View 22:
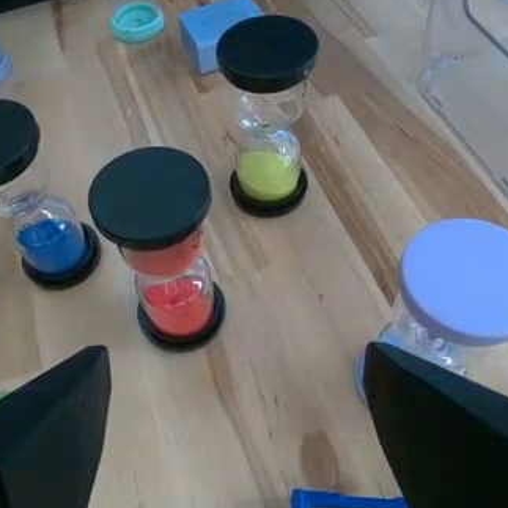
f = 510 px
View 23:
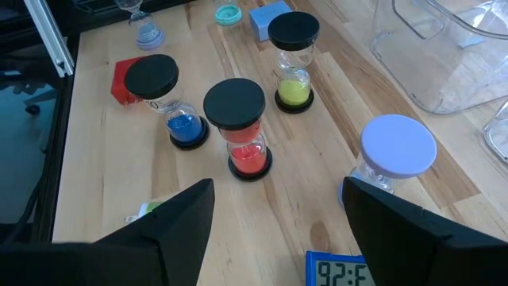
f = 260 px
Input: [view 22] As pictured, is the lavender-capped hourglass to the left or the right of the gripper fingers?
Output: right
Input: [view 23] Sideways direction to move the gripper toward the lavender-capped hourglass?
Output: right
